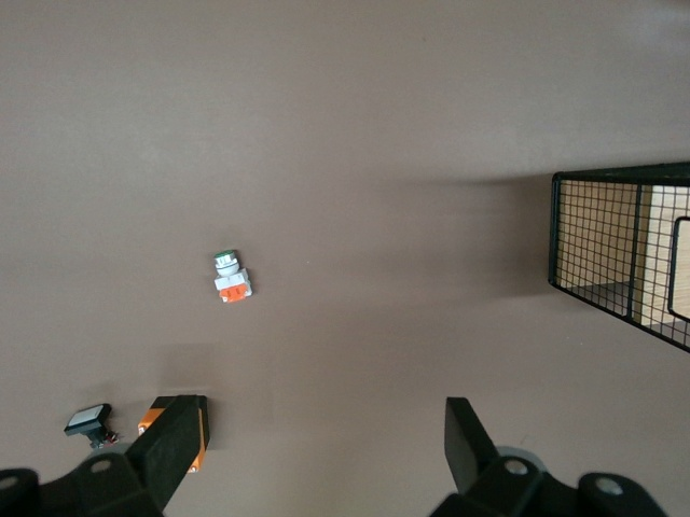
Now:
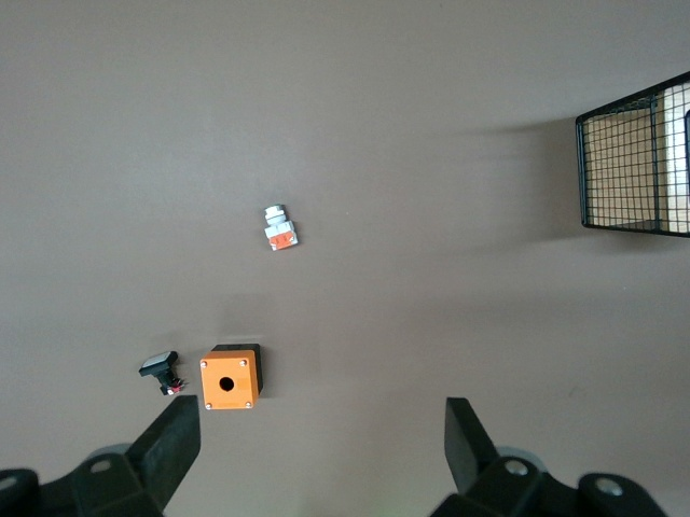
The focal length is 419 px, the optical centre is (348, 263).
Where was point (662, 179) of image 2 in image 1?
[639, 272]
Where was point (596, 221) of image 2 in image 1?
[564, 282]
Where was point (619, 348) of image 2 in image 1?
[570, 399]
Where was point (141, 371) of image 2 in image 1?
[67, 429]
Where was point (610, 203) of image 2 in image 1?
[580, 271]
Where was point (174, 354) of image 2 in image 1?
[107, 408]
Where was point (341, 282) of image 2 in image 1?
[298, 334]
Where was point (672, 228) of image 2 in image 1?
[643, 322]
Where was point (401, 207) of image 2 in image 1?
[367, 258]
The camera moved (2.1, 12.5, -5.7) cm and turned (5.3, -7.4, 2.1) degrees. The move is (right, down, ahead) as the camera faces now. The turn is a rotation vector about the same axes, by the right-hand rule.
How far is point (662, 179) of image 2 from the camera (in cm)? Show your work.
In image 1: (639, 272)
Lens distortion: small
Corrected for the turn = (639, 272) rotated by (-5.3, 7.4, -2.1) degrees = (731, 301)
Shift in y = 301 - 179 = 122 px
Pixels from centre = 301 - 263 = 38 px
Depth = (focal length * move down - pixels from centre * move ahead) / shift = (419 * 12.5 - 38 * (-5.7)) / 122 = (5237.5 - (-216.6)) / 122 = 5454.1 / 122 = 44.7 cm
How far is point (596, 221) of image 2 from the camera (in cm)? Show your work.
In image 1: (564, 282)
Lens distortion: small
Corrected for the turn = (564, 282) rotated by (-5.3, 7.4, -2.1) degrees = (641, 315)
Shift in y = 315 - 221 = 94 px
Pixels from centre = 315 - 263 = 52 px
Depth = (focal length * move down - pixels from centre * move ahead) / shift = (419 * 12.5 - 52 * (-5.7)) / 94 = (5237.5 - (-296.4)) / 94 = 5533.9 / 94 = 58.9 cm
